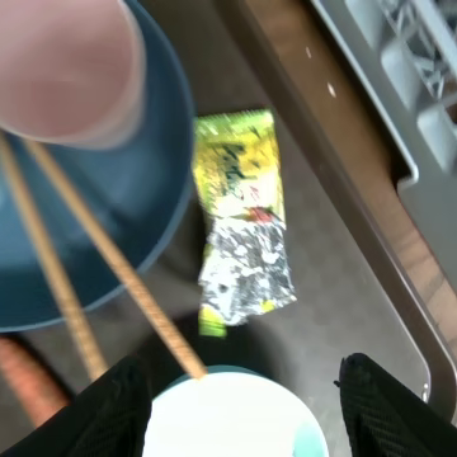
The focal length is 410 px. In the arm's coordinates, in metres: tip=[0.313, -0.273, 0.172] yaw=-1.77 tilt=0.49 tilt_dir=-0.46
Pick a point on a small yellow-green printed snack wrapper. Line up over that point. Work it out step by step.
Small yellow-green printed snack wrapper: at (245, 281)
Where the gripper would land: (208, 297)
Error right in the picture ~ 0.025 m
Error up in the picture ~ 0.004 m
Picture right, in the arm's axes = (cos(yaw), sin(yaw)) = (cos(-1.77), sin(-1.77)) = (-0.198, -0.980)
Picture up, in the arm's axes = (-sin(yaw), cos(yaw)) = (0.980, -0.198)
Move = error right * picture right + error up * picture up = 0.025 * (-0.198, -0.980) + 0.004 * (0.980, -0.198) = (-0.001, -0.025) m
Target = tip + move = (0.313, -0.273) + (-0.001, -0.025) = (0.312, -0.298) m
Length of the move = sqrt((-0.001)**2 + (-0.025)**2) = 0.025 m
Already lined up (within 0.02 m)? 0.025 >= 0.02, so no
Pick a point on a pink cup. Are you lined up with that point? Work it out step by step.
Pink cup: at (48, 52)
Where the gripper would land: (208, 297)
Error right in the picture ~ -0.072 m
Error up in the picture ~ 0.110 m
Picture right, in the arm's axes = (cos(yaw), sin(yaw)) = (cos(-1.77), sin(-1.77)) = (-0.198, -0.980)
Picture up, in the arm's axes = (-sin(yaw), cos(yaw)) = (0.980, -0.198)
Move = error right * picture right + error up * picture up = -0.072 * (-0.198, -0.980) + 0.110 * (0.980, -0.198) = (0.122, 0.049) m
Target = tip + move = (0.313, -0.273) + (0.122, 0.049) = (0.435, -0.224) m
Length of the move = sqrt(0.122**2 + 0.049**2) = 0.131 m
Lined up (within 0.02 m)? 0.131 >= 0.02, so no
